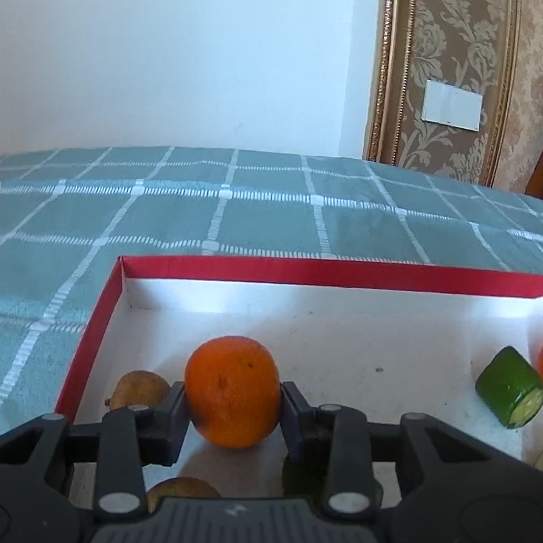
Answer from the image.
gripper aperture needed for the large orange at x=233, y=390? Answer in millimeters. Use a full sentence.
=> The breadth of the large orange at x=233, y=390 is about 32 millimeters.
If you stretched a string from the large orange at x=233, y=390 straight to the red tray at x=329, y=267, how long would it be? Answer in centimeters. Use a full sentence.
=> The distance from the large orange at x=233, y=390 to the red tray at x=329, y=267 is 11.5 centimeters.
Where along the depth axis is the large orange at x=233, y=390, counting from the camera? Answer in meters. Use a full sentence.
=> The camera is separated from the large orange at x=233, y=390 by 0.123 meters.
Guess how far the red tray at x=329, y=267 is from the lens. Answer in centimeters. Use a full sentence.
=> Seen from the camera, the red tray at x=329, y=267 lies at a depth of 21.4 centimeters.
